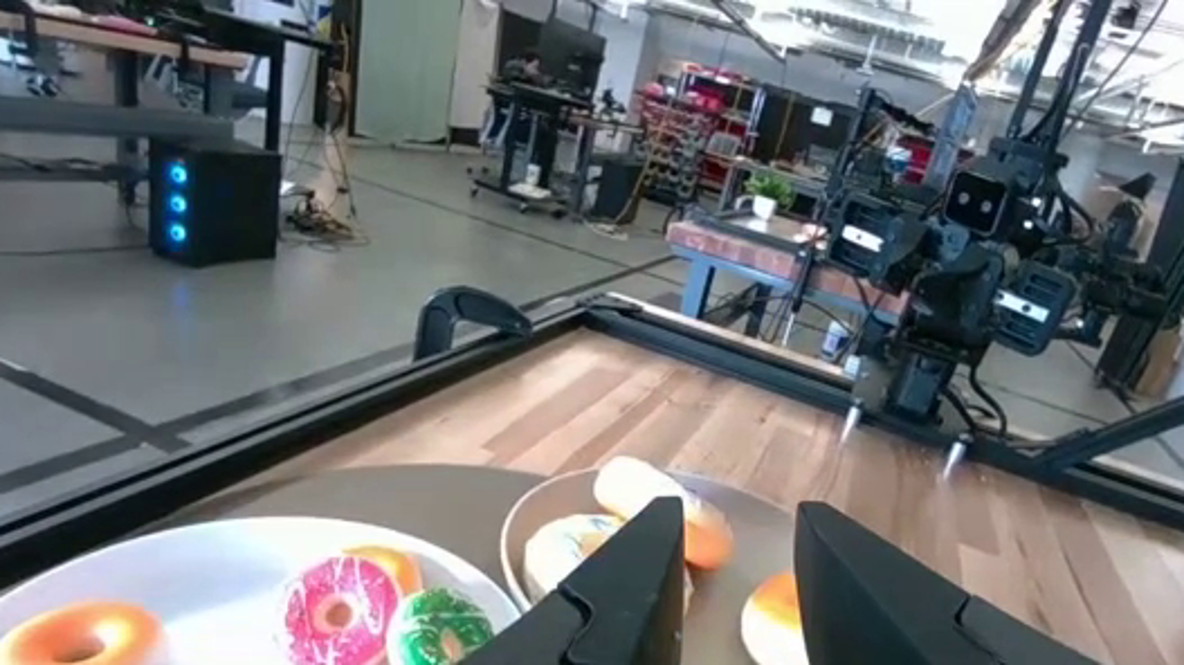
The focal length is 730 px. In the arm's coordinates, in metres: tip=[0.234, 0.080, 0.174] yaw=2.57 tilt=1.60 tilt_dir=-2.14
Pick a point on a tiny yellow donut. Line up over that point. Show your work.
Tiny yellow donut: at (95, 639)
Where the gripper would land: below the picture
Gap right in the picture ~ -0.191 m
Gap up in the picture ~ 0.119 m
Picture right, in the arm's axes = (cos(yaw), sin(yaw)) = (cos(2.57), sin(2.57)) = (-0.841, 0.541)
Picture up, in the arm's axes = (-sin(yaw), cos(yaw)) = (-0.541, -0.841)
Move = gap right * picture right + gap up * picture up = -0.191 * (-0.841, 0.541) + 0.119 * (-0.541, -0.841) = (0.096, -0.203) m
Goal = tip + move = (0.234, 0.080) + (0.096, -0.203) = (0.330, -0.123) m
Distance to move = sqrt(0.096**2 + (-0.203)**2) = 0.225 m
Lined up before moving (within 0.02 m)? 0.225 >= 0.02, so no
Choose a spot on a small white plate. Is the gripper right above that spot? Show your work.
Small white plate: at (201, 571)
Where the gripper would land: below the picture
Gap right in the picture ~ -0.187 m
Gap up in the picture ~ 0.173 m
Picture right, in the arm's axes = (cos(yaw), sin(yaw)) = (cos(2.57), sin(2.57)) = (-0.841, 0.541)
Picture up, in the arm's axes = (-sin(yaw), cos(yaw)) = (-0.541, -0.841)
Move = gap right * picture right + gap up * picture up = -0.187 * (-0.841, 0.541) + 0.173 * (-0.541, -0.841) = (0.064, -0.247) m
Goal = tip + move = (0.234, 0.080) + (0.064, -0.247) = (0.298, -0.167) m
Distance to move = sqrt(0.064**2 + (-0.247)**2) = 0.255 m
Lined up (within 0.02 m)? 0.255 >= 0.02, so no
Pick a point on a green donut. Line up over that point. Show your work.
Green donut: at (441, 627)
Where the gripper would land: below the picture
Gap right in the picture ~ -0.075 m
Gap up in the picture ~ 0.137 m
Picture right, in the arm's axes = (cos(yaw), sin(yaw)) = (cos(2.57), sin(2.57)) = (-0.841, 0.541)
Picture up, in the arm's axes = (-sin(yaw), cos(yaw)) = (-0.541, -0.841)
Move = gap right * picture right + gap up * picture up = -0.075 * (-0.841, 0.541) + 0.137 * (-0.541, -0.841) = (-0.011, -0.156) m
Goal = tip + move = (0.234, 0.080) + (-0.011, -0.156) = (0.223, -0.076) m
Distance to move = sqrt((-0.011)**2 + (-0.156)**2) = 0.156 m
Lined up before moving (within 0.02 m)? 0.156 >= 0.02, so no
